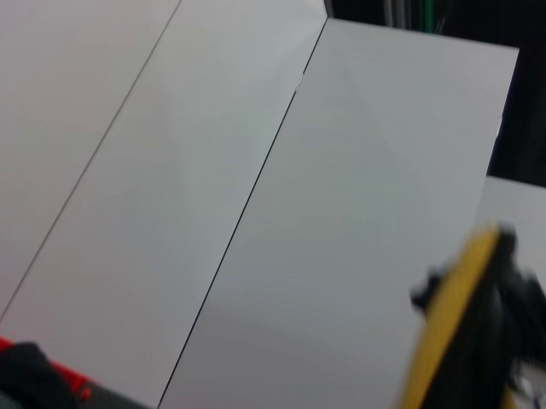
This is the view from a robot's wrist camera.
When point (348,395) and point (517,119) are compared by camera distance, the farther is point (517,119).
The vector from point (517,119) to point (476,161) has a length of 263.7 centimeters.
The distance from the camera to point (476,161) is 88.0 centimeters.
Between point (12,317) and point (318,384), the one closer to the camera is point (12,317).
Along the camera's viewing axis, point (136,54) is 59.1 centimeters out.
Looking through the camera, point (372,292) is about 81.8 centimeters away.
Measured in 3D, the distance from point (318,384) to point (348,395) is 4.6 centimeters.
